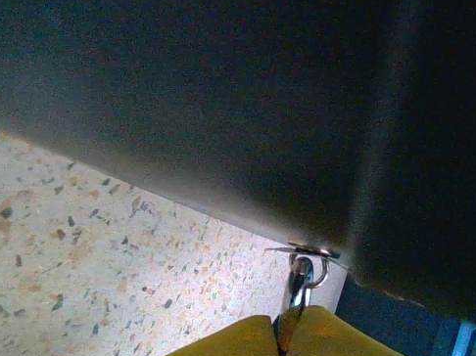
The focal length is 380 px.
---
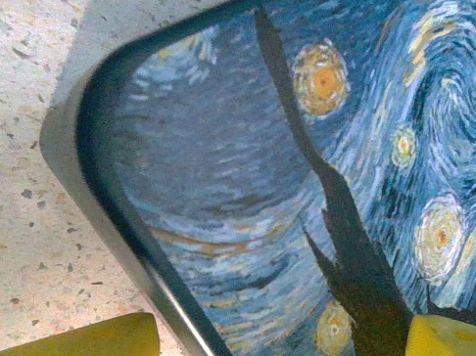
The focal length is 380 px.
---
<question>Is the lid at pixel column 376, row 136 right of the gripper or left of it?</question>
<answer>Right, I think.</answer>
